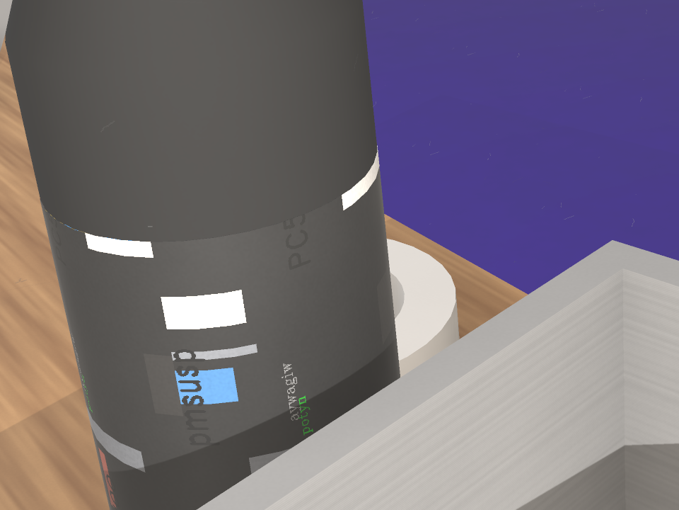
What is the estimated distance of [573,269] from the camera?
0.314 m

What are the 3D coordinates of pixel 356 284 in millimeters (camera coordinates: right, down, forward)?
(4, 6, 302)

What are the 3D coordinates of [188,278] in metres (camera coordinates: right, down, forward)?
(-0.031, 0.005, 0.283)

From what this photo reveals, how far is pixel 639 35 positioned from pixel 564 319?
234.2cm

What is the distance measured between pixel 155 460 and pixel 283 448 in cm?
2.9

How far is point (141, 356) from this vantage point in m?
0.296

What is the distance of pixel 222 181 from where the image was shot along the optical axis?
0.274 meters

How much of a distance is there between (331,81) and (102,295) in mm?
66

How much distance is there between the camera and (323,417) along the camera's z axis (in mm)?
306

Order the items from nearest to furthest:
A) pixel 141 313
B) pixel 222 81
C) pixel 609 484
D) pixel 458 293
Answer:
1. pixel 222 81
2. pixel 141 313
3. pixel 609 484
4. pixel 458 293

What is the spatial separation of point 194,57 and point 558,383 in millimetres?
109

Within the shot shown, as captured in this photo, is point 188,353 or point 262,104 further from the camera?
point 188,353

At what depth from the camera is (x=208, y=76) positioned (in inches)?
10.39

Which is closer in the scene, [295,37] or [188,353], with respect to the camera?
[295,37]

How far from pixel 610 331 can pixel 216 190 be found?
10.0 centimetres

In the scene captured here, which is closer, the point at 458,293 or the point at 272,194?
the point at 272,194

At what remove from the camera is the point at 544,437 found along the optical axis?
0.308 m

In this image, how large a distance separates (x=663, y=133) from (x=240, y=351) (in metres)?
1.940

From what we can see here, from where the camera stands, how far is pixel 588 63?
245.0 cm

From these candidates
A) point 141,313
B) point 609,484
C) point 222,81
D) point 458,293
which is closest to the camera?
point 222,81

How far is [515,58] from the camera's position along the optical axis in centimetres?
250.9

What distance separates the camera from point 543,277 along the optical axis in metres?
1.789

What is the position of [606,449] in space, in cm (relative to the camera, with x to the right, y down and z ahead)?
(6.3, 4.6, 32.9)
